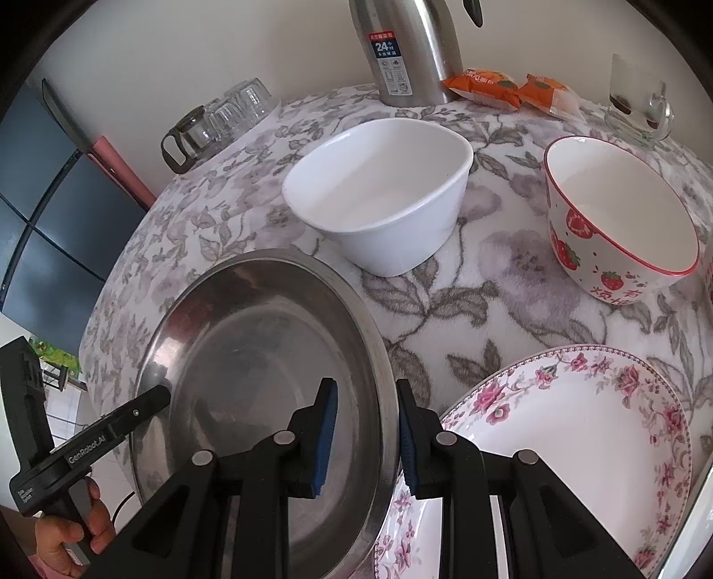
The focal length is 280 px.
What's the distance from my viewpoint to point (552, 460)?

Approximately 9.9 cm.

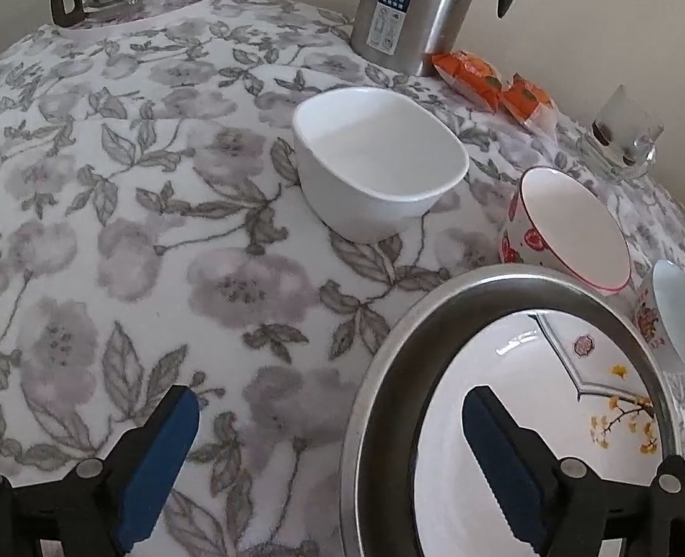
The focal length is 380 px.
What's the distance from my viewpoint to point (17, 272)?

Approximately 19.4 cm.

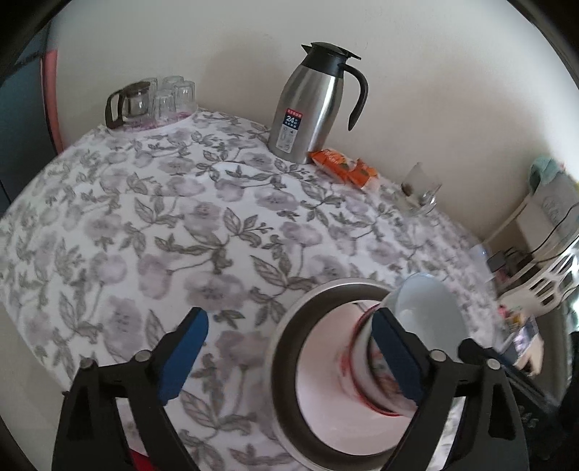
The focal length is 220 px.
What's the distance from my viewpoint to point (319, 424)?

Approximately 15.4 cm.

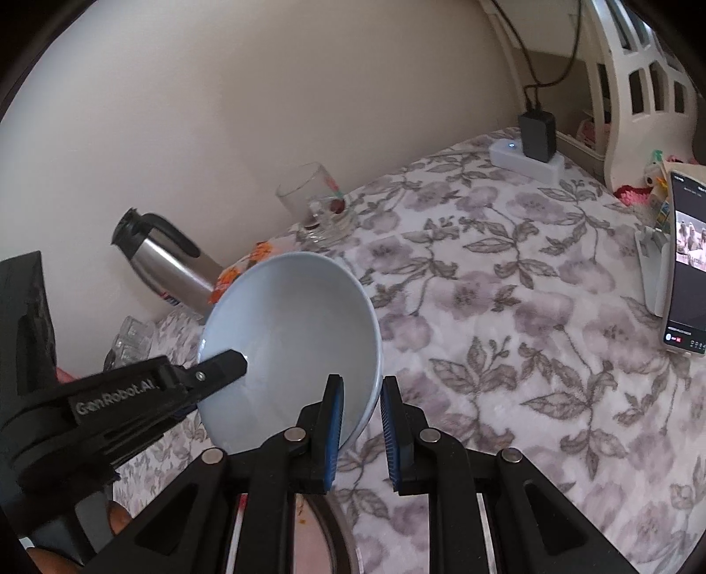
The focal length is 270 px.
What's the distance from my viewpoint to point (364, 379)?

Approximately 12.9 cm.

